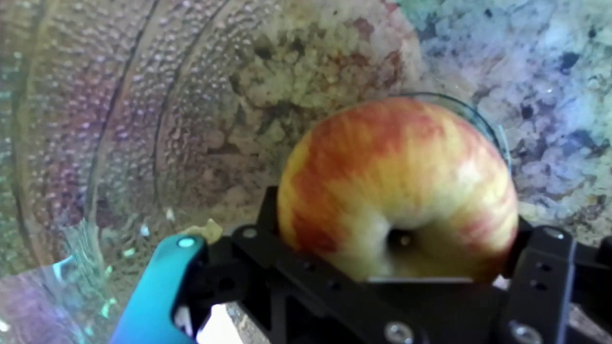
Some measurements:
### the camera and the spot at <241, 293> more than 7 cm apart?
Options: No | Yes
Yes

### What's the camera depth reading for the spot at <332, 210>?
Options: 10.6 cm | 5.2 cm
10.6 cm

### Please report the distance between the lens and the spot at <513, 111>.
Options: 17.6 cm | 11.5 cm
17.6 cm

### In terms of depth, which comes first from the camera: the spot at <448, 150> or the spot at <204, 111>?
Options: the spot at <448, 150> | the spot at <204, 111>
the spot at <448, 150>

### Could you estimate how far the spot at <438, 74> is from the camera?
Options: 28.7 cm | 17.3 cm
17.3 cm

